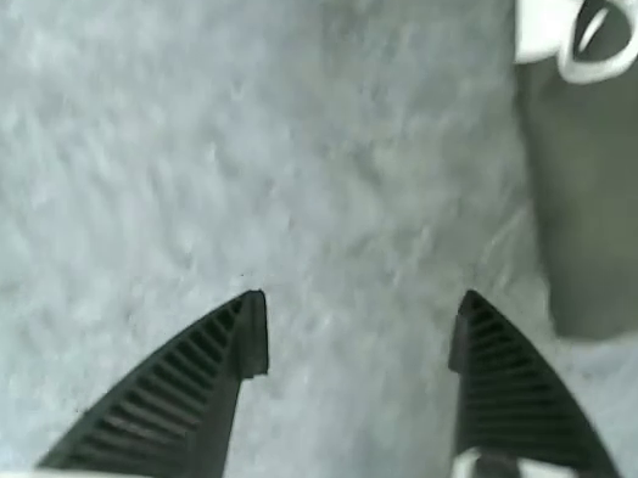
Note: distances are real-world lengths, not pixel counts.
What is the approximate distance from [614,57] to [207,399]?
15.9 cm

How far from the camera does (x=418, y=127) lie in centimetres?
18.4

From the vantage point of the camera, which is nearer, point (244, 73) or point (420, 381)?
point (244, 73)

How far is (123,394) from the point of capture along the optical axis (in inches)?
3.74

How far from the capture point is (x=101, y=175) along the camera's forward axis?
186mm

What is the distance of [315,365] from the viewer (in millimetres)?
224

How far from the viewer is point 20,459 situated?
23.9 cm

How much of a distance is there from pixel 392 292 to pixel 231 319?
0.103 metres

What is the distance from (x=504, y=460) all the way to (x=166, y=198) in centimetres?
14.4

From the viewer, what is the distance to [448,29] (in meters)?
0.172

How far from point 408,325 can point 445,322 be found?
0.047 ft

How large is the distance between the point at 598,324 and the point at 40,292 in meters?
0.209

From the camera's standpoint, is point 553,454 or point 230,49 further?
point 230,49

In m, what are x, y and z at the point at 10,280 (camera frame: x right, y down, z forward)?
(-0.115, 0.015, 0.202)

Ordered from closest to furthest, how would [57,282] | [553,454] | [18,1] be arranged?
[553,454] → [18,1] → [57,282]

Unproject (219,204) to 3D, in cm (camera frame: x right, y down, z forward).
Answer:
(-3.5, -1.2, 19.3)

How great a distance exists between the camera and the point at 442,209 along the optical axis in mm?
198

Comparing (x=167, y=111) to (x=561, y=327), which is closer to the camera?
(x=167, y=111)

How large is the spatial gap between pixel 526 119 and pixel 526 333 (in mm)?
88

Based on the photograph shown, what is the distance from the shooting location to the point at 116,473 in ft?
0.261

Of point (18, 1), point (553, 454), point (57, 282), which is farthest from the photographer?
point (57, 282)

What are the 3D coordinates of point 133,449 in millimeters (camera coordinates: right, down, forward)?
(-28, 32, 85)

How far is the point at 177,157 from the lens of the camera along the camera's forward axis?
0.606 feet
